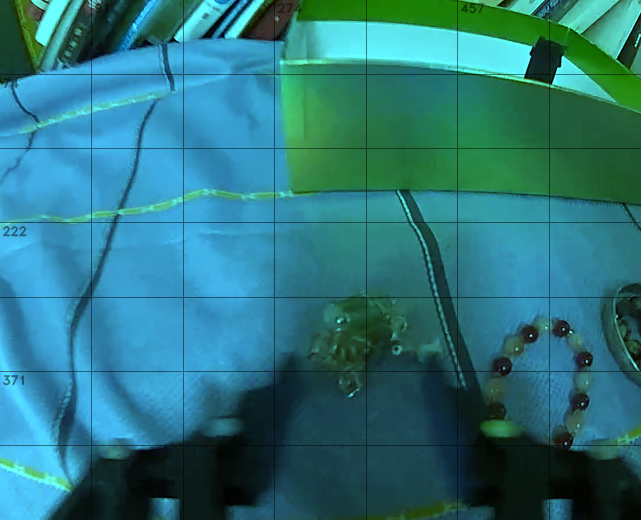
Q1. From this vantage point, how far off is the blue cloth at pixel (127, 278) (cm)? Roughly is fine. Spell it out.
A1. sixteen centimetres

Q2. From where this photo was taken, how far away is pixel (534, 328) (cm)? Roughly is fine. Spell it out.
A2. thirteen centimetres

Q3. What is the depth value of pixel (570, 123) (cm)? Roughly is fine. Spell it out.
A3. fourteen centimetres

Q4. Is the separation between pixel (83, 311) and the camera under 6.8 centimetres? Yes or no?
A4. no

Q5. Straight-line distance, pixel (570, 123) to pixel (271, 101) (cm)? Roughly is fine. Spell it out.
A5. twenty centimetres

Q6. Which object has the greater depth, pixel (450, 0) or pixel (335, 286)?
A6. pixel (450, 0)

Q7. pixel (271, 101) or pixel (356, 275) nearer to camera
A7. pixel (356, 275)

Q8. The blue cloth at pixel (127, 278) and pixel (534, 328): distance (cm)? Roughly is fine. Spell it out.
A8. nineteen centimetres

